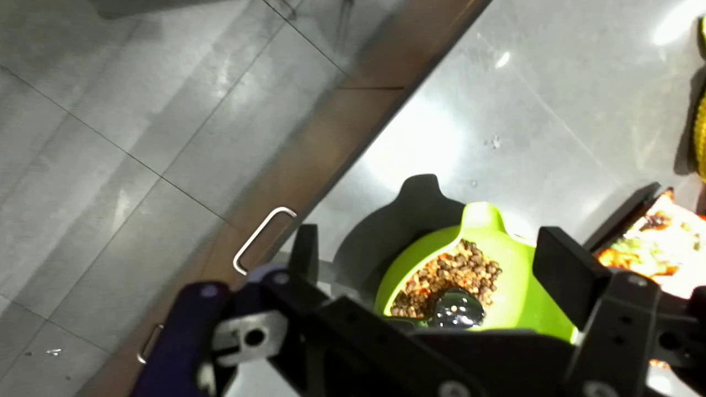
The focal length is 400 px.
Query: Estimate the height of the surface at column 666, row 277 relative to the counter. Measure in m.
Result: 0.060 meters.
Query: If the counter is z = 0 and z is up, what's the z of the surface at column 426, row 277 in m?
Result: 0.016 meters.
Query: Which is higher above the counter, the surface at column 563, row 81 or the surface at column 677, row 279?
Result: The surface at column 677, row 279.
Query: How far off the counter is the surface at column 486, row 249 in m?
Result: 0.017 meters.
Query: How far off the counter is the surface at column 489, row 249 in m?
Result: 0.018 meters.
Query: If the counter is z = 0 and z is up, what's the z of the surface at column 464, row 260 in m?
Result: 0.015 meters.
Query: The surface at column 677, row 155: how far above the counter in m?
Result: 0.000 meters.
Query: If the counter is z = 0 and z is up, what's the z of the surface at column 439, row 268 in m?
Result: 0.015 meters.
